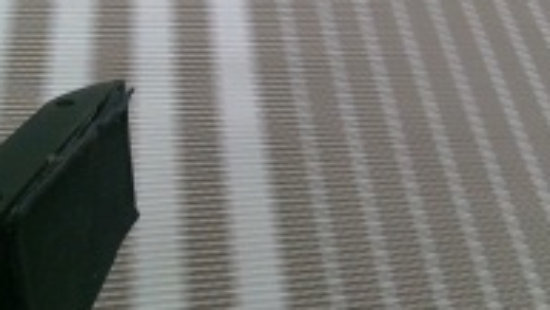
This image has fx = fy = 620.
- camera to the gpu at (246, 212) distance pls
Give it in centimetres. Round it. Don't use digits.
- not found
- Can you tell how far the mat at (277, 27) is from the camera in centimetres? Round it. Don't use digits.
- nineteen centimetres
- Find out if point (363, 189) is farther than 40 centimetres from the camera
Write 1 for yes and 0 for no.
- 0
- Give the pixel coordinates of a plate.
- no plate in view
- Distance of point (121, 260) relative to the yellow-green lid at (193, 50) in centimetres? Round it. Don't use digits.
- not in this picture
